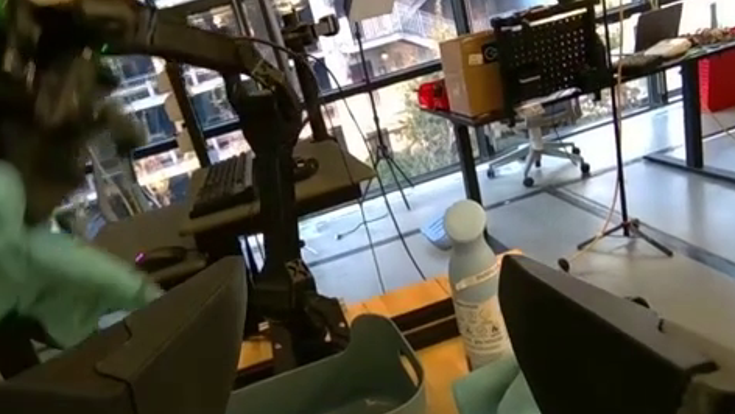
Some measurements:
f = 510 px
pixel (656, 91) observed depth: 409 centimetres
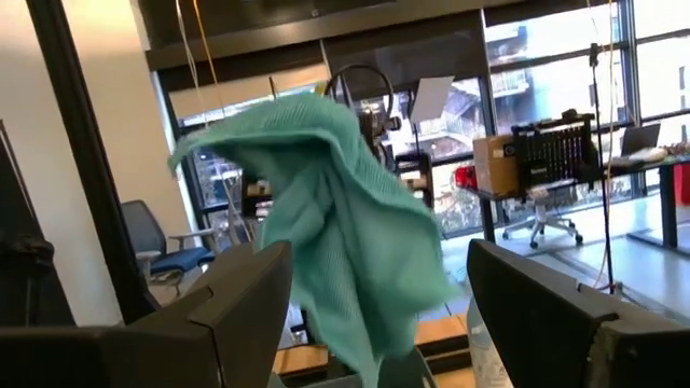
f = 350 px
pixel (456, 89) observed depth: 354 centimetres
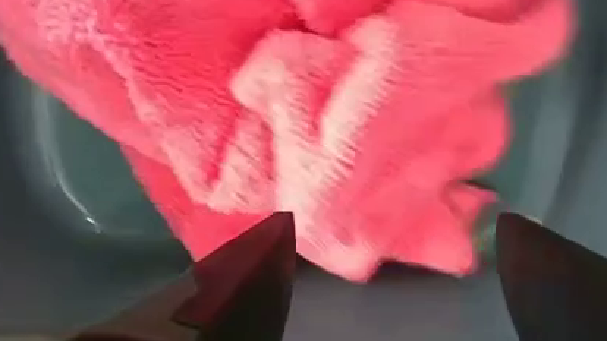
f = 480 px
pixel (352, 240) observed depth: 18 centimetres
